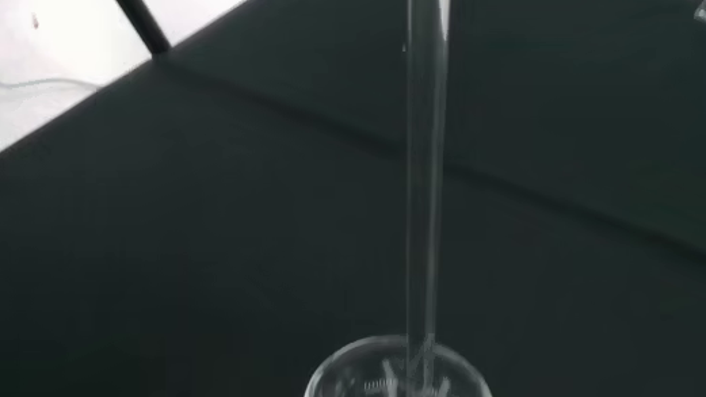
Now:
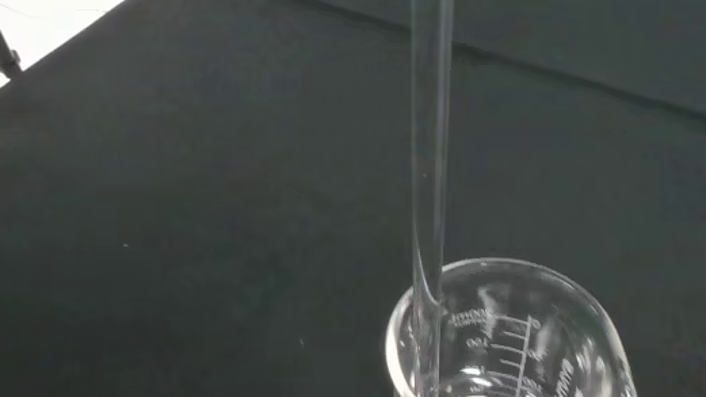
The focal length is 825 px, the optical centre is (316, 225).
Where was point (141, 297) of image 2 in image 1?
[97, 362]
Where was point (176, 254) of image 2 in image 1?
[131, 323]
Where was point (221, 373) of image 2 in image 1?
out of view
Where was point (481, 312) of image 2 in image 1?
[384, 381]
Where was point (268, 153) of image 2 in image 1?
[220, 234]
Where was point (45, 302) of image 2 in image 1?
[9, 366]
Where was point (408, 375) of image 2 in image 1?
out of view
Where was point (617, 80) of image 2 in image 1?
[530, 178]
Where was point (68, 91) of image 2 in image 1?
[40, 171]
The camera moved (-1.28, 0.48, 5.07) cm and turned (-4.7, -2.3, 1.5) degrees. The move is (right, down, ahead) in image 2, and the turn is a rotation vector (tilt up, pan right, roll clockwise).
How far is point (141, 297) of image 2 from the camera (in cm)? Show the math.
Same point in image 1: (97, 362)
Lens distortion: small
Without the rotation = (97, 362) rotated by (4.7, 2.3, -1.5) degrees = (137, 297)
Disparity in x = 137 − 141 = -4 px, too small to triangulate
Depth by eye ≈ 38.7 cm
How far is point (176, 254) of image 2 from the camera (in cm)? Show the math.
Same point in image 1: (131, 323)
Lens distortion: small
Without the rotation = (131, 323) rotated by (4.7, 2.3, -1.5) degrees = (168, 259)
Disparity in x = 168 − 176 = -8 px, too small to triangulate
Depth by eye ≈ 40.4 cm
